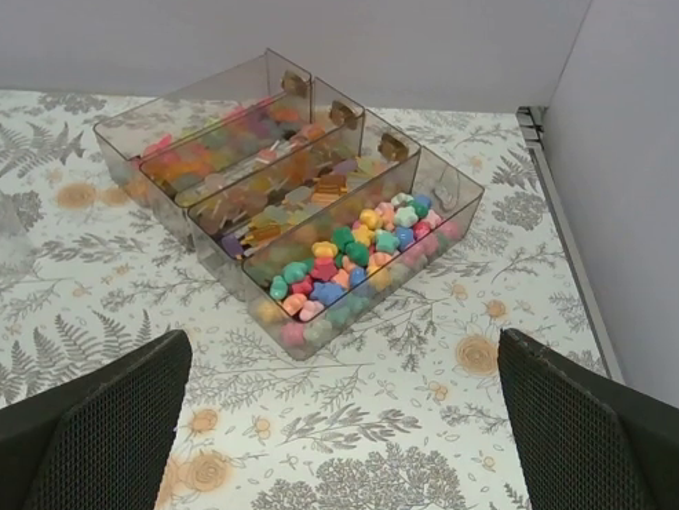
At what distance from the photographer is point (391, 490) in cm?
38.5

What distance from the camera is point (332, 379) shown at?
441 mm

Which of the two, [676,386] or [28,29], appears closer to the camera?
[676,386]

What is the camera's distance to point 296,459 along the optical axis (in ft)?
1.301

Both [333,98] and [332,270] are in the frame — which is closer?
[332,270]

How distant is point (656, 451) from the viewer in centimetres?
7.2

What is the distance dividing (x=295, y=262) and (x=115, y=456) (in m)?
0.390

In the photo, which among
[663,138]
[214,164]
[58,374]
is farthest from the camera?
[214,164]

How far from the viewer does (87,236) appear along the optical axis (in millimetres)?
524

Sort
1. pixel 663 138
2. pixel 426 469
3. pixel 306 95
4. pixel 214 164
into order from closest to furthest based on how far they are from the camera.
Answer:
pixel 426 469 < pixel 663 138 < pixel 214 164 < pixel 306 95

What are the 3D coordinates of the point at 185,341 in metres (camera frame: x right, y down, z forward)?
(-0.041, 0.023, 0.144)

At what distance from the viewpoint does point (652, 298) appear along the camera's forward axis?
1.539 feet

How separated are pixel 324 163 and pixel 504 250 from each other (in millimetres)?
211

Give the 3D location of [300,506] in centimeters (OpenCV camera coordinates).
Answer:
(-2.7, 17.7, 37.5)

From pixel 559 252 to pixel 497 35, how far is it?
282 mm

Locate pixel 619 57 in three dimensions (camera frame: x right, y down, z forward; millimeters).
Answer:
(286, -202, 551)

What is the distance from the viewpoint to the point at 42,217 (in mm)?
537

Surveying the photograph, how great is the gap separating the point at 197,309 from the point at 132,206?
0.151 meters

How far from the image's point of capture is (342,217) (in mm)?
506

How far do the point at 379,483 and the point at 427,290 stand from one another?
0.611 ft

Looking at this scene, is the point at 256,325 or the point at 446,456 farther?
the point at 256,325

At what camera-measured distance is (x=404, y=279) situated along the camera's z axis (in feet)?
1.648

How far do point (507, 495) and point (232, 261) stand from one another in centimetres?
27.7
